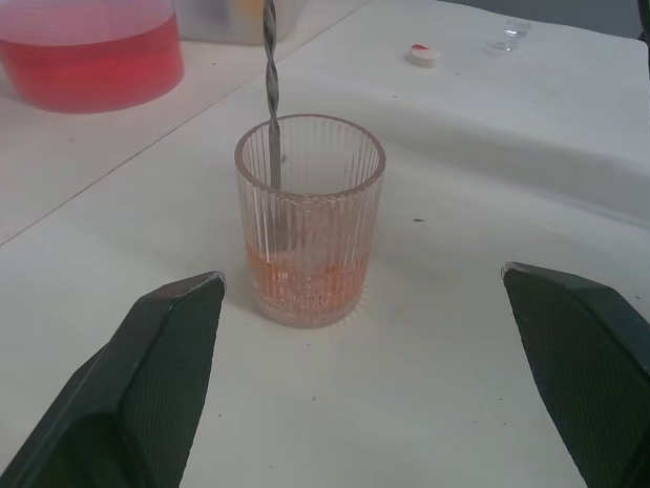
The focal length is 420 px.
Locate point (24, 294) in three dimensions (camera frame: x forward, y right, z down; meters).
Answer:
(0.249, -0.181, 0.030)

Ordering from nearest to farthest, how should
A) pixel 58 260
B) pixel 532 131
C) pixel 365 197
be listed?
pixel 365 197
pixel 58 260
pixel 532 131

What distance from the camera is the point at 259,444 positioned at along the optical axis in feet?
0.63

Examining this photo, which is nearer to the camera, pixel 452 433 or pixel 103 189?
pixel 452 433

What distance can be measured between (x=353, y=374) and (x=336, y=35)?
0.49 m

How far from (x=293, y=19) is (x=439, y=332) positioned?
450 mm

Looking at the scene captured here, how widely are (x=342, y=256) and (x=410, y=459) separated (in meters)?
0.10

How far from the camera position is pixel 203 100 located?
422mm

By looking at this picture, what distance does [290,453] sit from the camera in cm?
19.0

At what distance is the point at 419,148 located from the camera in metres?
0.37

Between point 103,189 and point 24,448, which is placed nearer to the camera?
point 24,448

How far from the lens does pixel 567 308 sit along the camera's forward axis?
7.5 cm

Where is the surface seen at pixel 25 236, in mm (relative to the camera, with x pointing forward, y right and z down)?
(283, -206, -5)

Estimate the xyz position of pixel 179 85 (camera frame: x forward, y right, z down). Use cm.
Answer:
(44.2, -15.6, -17.0)

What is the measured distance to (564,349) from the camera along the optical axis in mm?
77

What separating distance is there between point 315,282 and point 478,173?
0.20 m

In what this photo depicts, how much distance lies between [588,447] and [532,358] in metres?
0.02

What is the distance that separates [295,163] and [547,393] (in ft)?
0.55

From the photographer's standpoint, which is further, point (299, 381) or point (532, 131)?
point (532, 131)

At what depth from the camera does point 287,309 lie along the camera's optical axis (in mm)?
234

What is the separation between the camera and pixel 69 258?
0.27 metres

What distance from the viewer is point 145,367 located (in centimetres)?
6.3

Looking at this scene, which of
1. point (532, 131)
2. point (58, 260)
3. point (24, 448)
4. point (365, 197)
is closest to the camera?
point (24, 448)
